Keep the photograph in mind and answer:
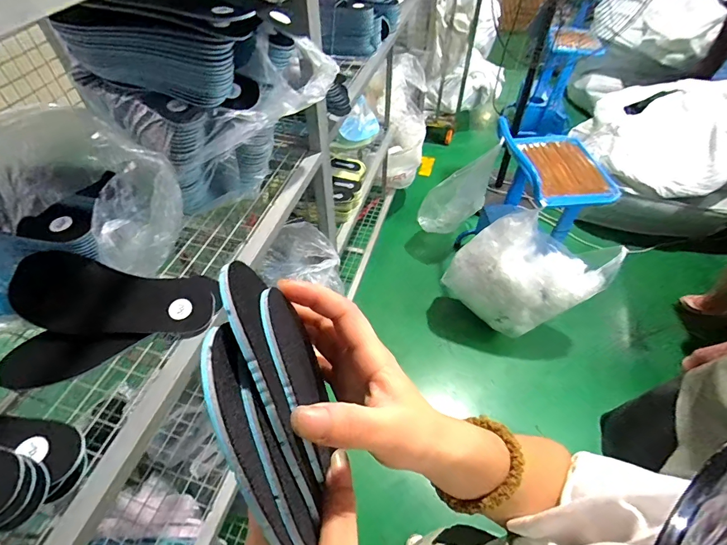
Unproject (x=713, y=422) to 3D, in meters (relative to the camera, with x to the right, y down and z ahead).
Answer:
(0.492, 0.211, 0.537)

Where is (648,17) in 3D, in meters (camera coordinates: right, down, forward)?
(1.307, -1.169, 1.754)

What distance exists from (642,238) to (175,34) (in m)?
2.207

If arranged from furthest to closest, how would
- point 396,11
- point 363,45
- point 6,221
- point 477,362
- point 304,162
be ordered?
point 477,362 > point 396,11 > point 363,45 > point 304,162 > point 6,221

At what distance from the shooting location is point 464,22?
5.520 feet

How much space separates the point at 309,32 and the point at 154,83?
0.768 ft

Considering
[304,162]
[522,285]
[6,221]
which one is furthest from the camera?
[522,285]

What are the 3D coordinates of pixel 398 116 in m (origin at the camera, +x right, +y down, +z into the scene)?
(0.137, -0.611, 1.503)

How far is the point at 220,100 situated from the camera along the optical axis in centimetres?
53.0

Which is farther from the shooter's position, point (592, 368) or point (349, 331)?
point (592, 368)

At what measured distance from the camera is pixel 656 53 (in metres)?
1.943

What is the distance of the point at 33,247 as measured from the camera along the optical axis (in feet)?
1.639

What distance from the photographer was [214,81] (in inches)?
19.86

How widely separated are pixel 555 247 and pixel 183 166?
113.6cm

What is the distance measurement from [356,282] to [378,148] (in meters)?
0.513

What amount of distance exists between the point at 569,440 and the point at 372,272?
98.2cm

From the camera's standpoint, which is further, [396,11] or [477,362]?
[477,362]

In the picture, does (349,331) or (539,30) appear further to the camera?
(539,30)

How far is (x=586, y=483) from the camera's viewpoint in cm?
28.6

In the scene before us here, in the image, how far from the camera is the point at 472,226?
73.18 inches

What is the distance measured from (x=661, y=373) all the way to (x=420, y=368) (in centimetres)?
93.9

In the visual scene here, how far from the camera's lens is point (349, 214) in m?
1.146

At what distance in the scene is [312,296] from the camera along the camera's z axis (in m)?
0.215
